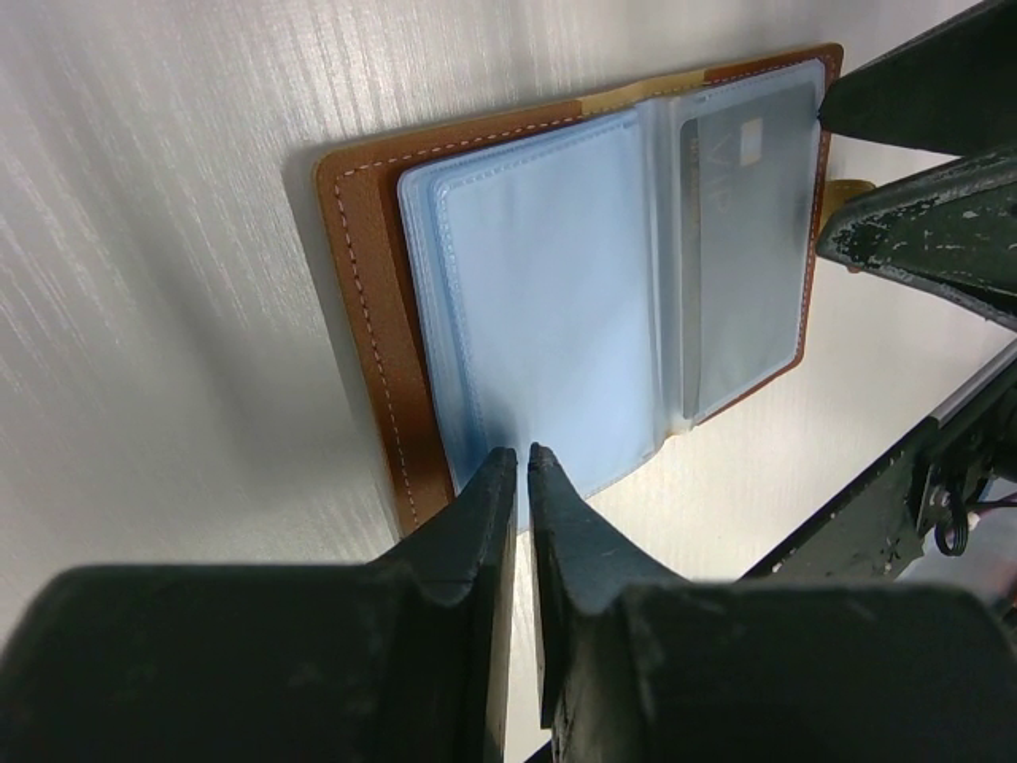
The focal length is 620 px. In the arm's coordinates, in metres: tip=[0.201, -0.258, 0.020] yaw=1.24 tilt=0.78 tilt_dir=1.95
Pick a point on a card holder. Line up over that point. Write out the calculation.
Card holder: at (609, 266)
Spot straight below the gripper: (498, 447)
Error right in the image ≈ 0.025 m
Error up in the image ≈ 0.044 m
Image right, in the arm's axes = (cos(yaw), sin(yaw)) = (cos(1.24), sin(1.24)) = (0.325, 0.946)
Image up, in the arm's axes = (-sin(yaw), cos(yaw)) = (-0.946, 0.325)
Move = error right × image right + error up × image up = 0.025 × (0.325, 0.946) + 0.044 × (-0.946, 0.325) = (-0.033, 0.038) m
New position = tip + move = (0.201, -0.258) + (-0.033, 0.038) = (0.168, -0.220) m
Length of the move = √((-0.033)² + 0.038²) = 0.050 m
Already lined up (within 0.02 m)? 0.050 ≥ 0.02, so no
